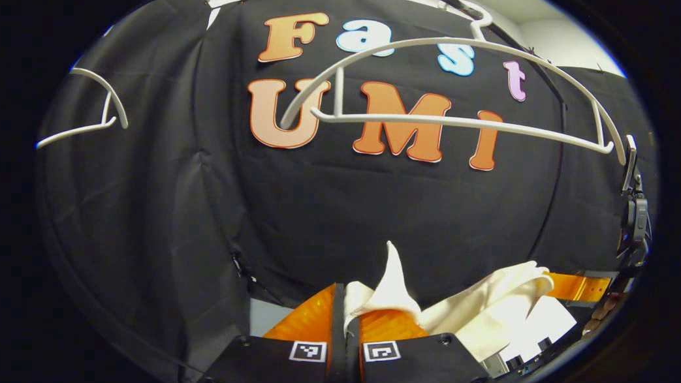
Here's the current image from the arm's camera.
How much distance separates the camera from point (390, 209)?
80.8 centimetres from the camera.

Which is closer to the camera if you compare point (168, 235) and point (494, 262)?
Closer: point (168, 235)

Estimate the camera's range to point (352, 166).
That's 77.0 centimetres.

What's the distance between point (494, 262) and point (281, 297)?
That's roughly 118.3 centimetres.

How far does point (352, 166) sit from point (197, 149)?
Straight line: 66.4 centimetres.

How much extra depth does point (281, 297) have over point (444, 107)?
My estimate is 41.0 centimetres.

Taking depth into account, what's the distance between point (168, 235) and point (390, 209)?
88.0 centimetres or so.

